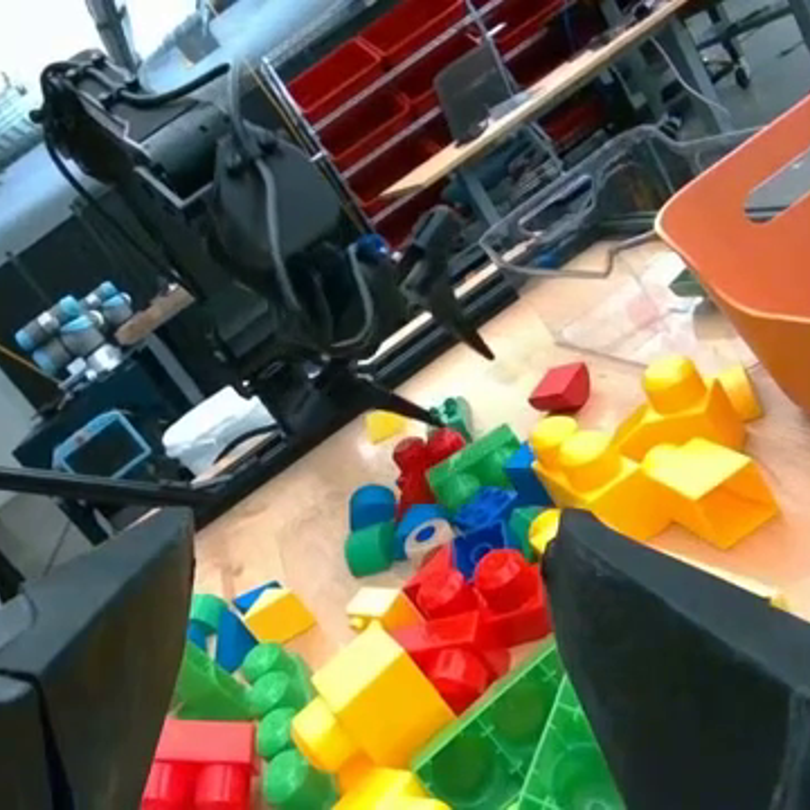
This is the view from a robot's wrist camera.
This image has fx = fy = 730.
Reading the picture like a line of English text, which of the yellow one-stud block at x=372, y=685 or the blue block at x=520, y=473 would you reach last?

the blue block

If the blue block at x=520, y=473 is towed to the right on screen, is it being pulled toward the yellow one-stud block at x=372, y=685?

no

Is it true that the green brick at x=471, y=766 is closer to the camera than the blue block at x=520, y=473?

yes

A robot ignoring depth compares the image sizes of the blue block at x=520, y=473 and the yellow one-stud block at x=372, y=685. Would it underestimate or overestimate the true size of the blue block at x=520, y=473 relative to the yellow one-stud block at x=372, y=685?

underestimate

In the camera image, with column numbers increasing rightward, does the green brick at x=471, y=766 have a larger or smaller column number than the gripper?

larger

